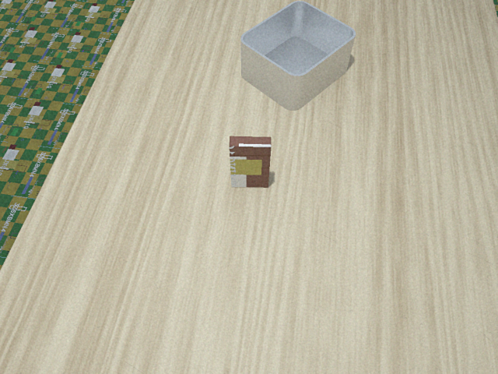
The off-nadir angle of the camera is 33°.
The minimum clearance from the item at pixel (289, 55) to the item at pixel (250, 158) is 10.7 cm.
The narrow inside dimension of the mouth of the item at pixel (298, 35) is 9.6 cm.
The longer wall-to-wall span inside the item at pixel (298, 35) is 11.2 cm.
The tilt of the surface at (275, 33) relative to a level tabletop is 90°.
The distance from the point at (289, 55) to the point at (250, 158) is 22.6 cm.
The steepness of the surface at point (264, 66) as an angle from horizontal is 90°.
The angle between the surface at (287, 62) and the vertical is 90°.
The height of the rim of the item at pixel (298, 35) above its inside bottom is 5.4 cm.
